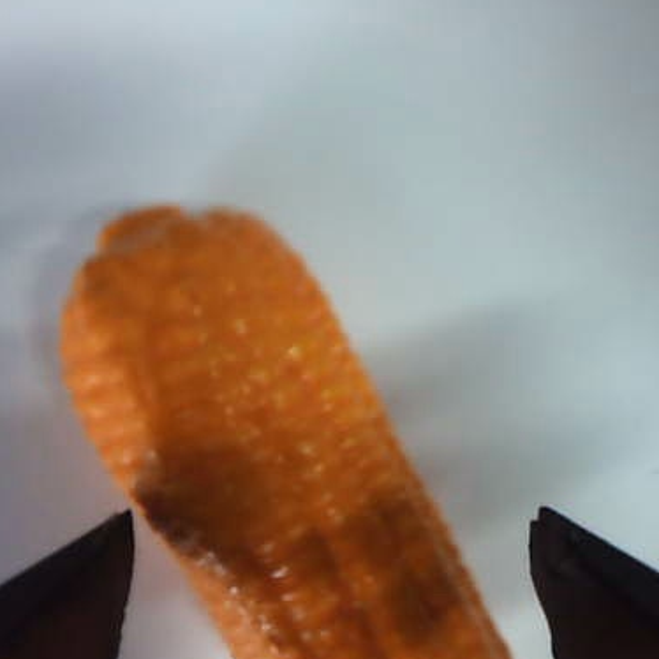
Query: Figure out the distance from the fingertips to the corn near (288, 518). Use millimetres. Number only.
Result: 8
